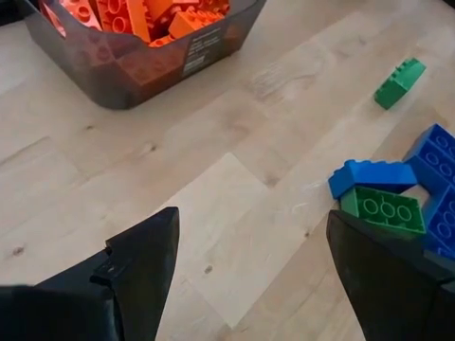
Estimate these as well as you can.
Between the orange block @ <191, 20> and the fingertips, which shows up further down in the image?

The fingertips are further down in the image.

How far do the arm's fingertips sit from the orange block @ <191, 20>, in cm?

Around 21.4 centimeters, I'd say.

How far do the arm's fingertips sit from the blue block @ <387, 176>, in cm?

Around 19.5 centimeters, I'd say.

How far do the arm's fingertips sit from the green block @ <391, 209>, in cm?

Around 19.8 centimeters, I'd say.

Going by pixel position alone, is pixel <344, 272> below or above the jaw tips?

Pixel <344, 272> appears below the jaw tips in the 2D image.

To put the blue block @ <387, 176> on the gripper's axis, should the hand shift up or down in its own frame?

Move the gripper down.

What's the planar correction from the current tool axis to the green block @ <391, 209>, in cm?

You'd move 12.9 centimeters right and 6.1 centimeters down.

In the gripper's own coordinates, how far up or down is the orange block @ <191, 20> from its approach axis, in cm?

It's 9.0 centimeters up.

